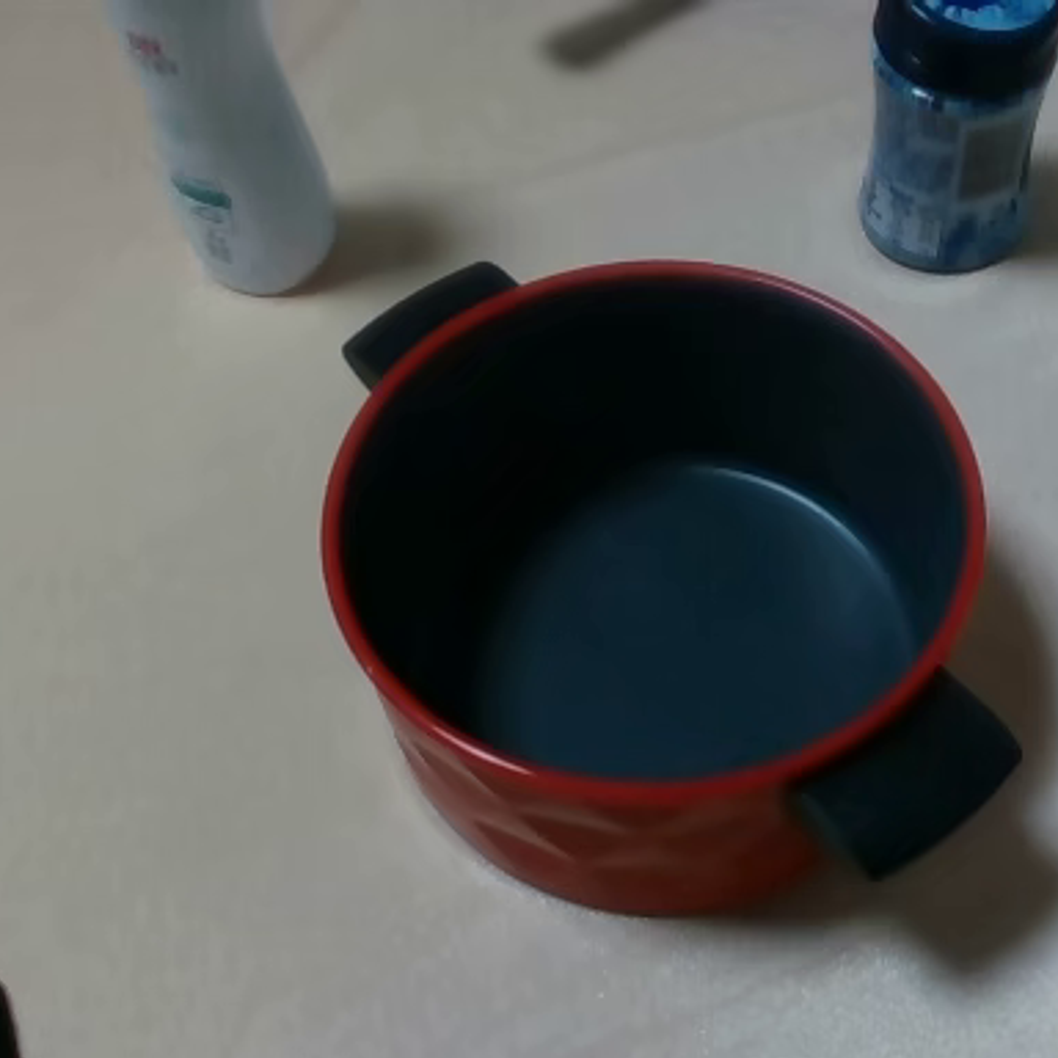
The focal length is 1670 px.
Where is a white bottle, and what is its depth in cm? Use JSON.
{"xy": [243, 166], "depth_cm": 45.1}
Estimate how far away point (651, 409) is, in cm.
43.3
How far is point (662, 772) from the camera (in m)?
0.401
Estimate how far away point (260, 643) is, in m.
0.430
